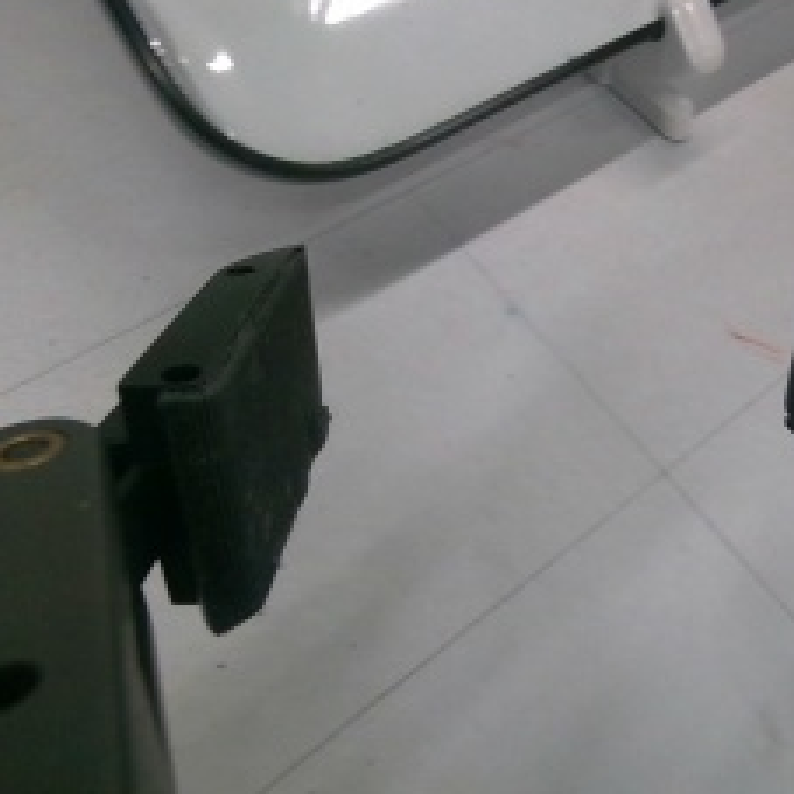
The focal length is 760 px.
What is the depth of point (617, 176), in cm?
19.9
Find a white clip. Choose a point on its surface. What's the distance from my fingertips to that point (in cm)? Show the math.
Where the fingertips would meet: pixel (544, 341), depth ~ 10.8 cm
White clip: pixel (641, 75), depth ~ 19.9 cm
Forward = object depth - fingertip depth = 19.9 - 10.8 = 9.1 cm
Right of the fingertips ~ 3.0 cm
Down from the fingertips ~ -7.4 cm
Total distance = sqrt(forward**2 + right**2 + down**2) = sqrt(9.1**2 + 3.0**2 + (-7.4)**2) = 12.1 cm
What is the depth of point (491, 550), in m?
0.15
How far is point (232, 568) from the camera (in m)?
0.08
